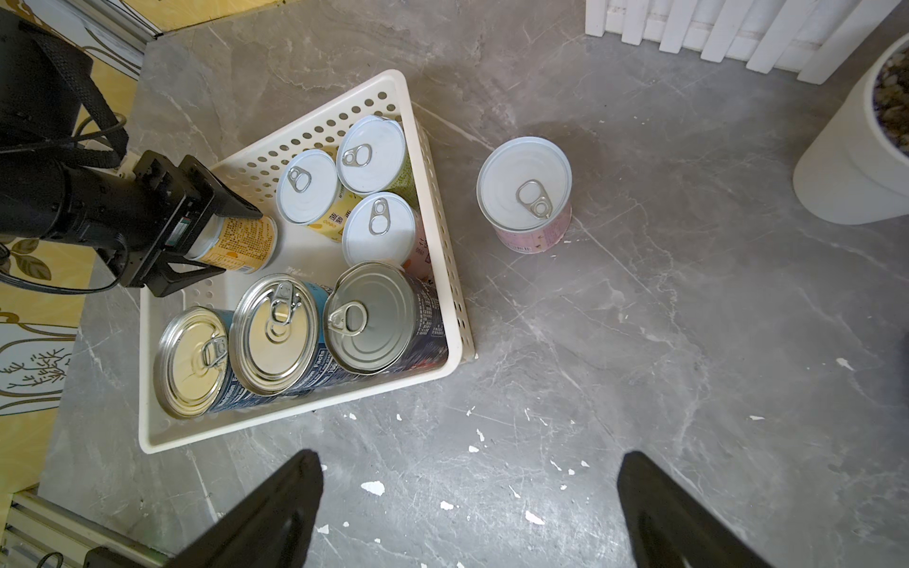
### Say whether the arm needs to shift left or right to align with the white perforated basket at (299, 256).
I'm going with left.

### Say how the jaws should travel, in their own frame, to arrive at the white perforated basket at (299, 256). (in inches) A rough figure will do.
Using the gripper's own axes, the move from the fingertips to the white perforated basket at (299, 256) is 8 inches left, 2 inches down and 12 inches forward.

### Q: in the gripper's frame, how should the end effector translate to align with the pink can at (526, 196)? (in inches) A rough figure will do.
Needs 2 inches right and 1 inch up to point at the pink can at (526, 196).

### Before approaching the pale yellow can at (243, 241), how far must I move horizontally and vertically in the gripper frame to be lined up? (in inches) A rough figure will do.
The alignment correction needed for the pale yellow can at (243, 241) in the gripper frame is 10 inches left and 1 inch down.

